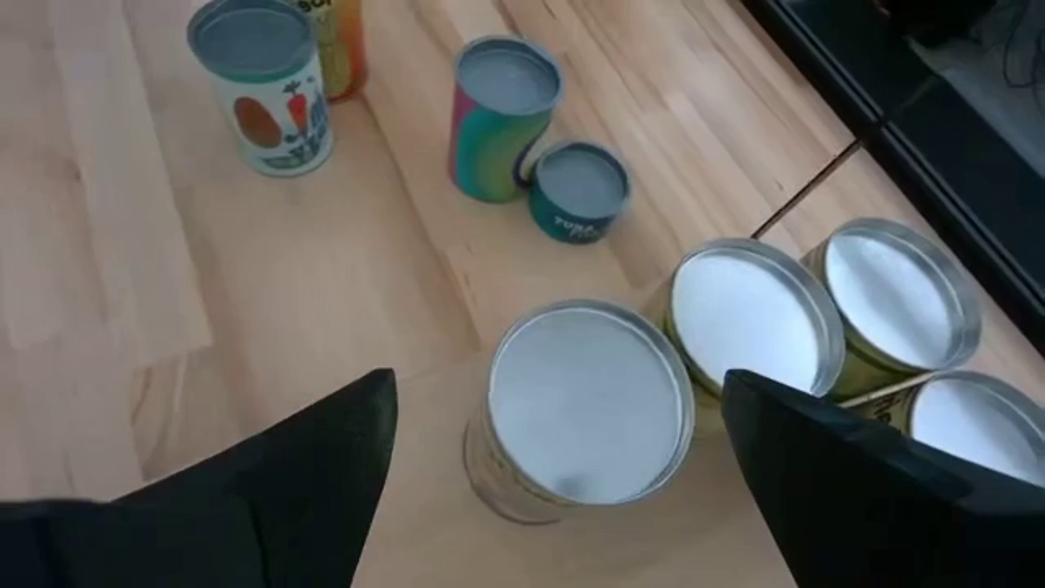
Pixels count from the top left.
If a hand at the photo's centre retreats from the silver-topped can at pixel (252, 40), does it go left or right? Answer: Right.
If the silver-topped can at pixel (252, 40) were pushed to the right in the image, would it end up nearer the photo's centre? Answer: Yes.
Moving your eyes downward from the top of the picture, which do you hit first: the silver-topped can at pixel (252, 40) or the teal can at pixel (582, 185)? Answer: The silver-topped can.
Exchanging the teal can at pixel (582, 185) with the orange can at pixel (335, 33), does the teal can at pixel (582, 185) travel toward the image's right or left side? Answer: Left.
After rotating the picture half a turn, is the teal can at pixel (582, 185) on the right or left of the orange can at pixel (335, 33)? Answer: Left.
